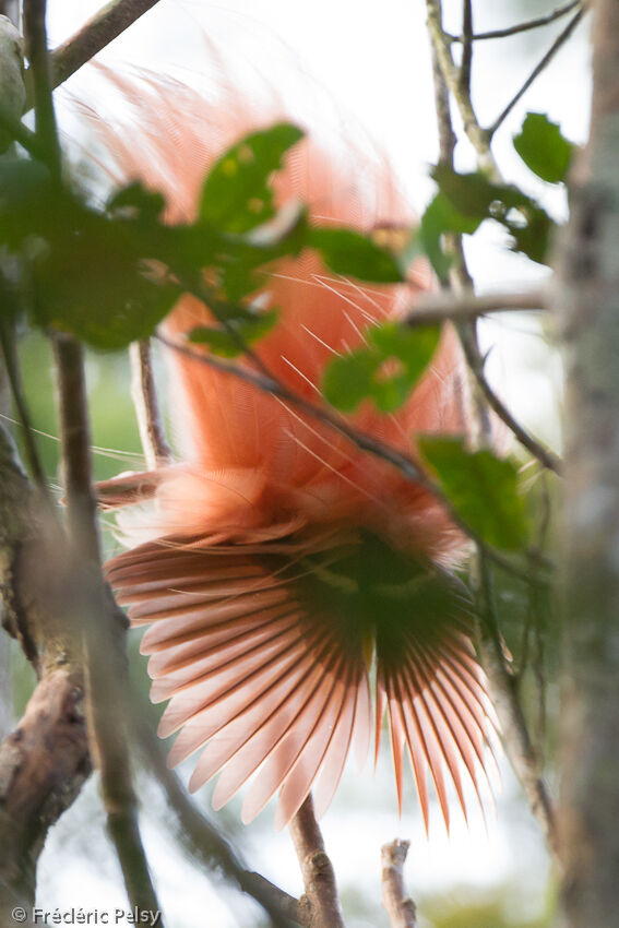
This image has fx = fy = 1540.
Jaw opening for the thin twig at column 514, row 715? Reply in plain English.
The thin twig at column 514, row 715 is roughly 0.012 m across.
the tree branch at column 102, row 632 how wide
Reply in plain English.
From the image, the width of the tree branch at column 102, row 632 is estimated at 0.019 m.
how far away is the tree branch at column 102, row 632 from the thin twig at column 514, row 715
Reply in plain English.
The Euclidean distance from the thin twig at column 514, row 715 to the tree branch at column 102, row 632 measures 0.200 m.
